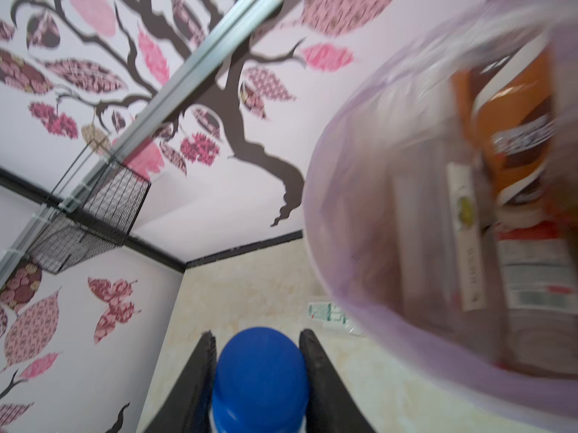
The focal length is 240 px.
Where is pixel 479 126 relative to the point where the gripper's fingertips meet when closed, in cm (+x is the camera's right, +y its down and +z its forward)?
(17.0, -11.7, 12.7)

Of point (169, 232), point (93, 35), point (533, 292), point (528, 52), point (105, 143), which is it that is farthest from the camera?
point (169, 232)

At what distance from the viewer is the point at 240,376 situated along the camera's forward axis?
0.242ft

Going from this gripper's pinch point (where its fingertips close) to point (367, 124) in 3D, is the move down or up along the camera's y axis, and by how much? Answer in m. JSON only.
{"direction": "up", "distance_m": 0.141}

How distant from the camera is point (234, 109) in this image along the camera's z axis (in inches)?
16.07

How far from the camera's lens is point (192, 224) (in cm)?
69.8

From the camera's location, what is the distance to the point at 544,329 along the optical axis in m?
0.202

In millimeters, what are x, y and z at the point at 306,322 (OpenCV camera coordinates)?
(31, 197, 506)

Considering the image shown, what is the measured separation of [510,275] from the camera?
237mm

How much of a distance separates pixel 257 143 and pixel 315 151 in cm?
25.3

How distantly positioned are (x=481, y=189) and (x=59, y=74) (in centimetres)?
60.7

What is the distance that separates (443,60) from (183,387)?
0.307 meters

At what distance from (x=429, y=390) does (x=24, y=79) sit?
0.776 m

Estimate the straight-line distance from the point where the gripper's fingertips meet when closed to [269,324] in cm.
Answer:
49.1

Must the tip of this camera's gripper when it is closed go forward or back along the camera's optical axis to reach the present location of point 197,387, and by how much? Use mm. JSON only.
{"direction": "back", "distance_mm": 30}

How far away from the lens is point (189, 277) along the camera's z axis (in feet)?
2.688

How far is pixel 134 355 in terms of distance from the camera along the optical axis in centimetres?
71.2

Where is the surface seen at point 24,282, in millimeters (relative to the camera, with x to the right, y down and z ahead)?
(-666, 157, 535)

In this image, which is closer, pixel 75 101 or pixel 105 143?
pixel 75 101

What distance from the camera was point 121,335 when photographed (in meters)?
0.695

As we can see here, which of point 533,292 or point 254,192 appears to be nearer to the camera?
point 533,292

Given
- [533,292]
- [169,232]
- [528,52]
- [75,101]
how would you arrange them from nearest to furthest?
[528,52] → [533,292] → [75,101] → [169,232]

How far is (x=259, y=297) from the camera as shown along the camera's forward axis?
23.87 inches

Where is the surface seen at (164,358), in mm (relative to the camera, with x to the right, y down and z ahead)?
(-369, 392, 693)

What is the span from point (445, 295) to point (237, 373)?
0.794ft

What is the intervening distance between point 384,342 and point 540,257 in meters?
0.186
